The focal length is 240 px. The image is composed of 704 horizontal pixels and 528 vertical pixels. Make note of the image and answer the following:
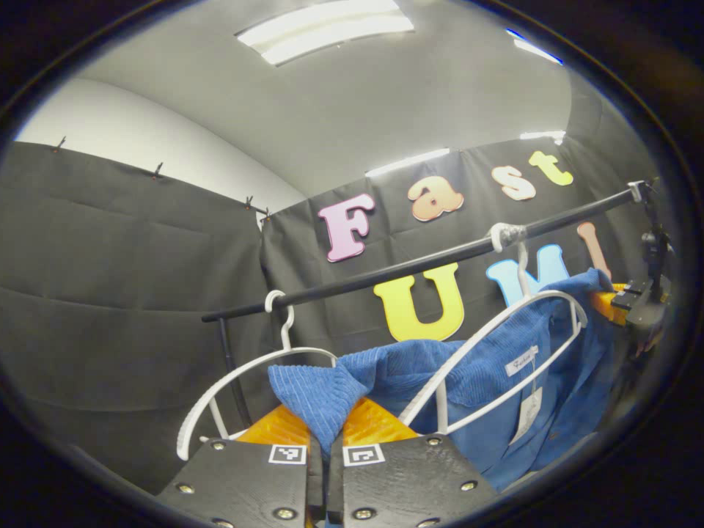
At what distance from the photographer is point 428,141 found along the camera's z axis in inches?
85.07

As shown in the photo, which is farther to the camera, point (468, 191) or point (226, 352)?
point (468, 191)

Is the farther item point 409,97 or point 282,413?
point 409,97

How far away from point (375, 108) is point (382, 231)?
163.3cm

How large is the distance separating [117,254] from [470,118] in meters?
2.937

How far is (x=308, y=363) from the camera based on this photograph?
2.987ft

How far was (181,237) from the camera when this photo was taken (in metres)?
0.799

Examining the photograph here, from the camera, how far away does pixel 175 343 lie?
60.1 centimetres

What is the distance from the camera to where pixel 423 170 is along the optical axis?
3.405ft

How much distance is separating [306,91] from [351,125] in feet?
2.012

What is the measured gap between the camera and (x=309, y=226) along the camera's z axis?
3.776 ft

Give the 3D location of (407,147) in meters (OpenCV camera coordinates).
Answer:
(0.659, -1.454, 2.273)

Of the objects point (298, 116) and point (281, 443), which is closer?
point (281, 443)

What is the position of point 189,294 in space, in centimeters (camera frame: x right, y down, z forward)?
(-62.0, 13.4, 73.9)

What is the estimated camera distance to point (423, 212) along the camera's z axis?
97.0 cm

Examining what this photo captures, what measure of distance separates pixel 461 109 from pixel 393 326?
2.366 m

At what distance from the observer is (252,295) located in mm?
1027
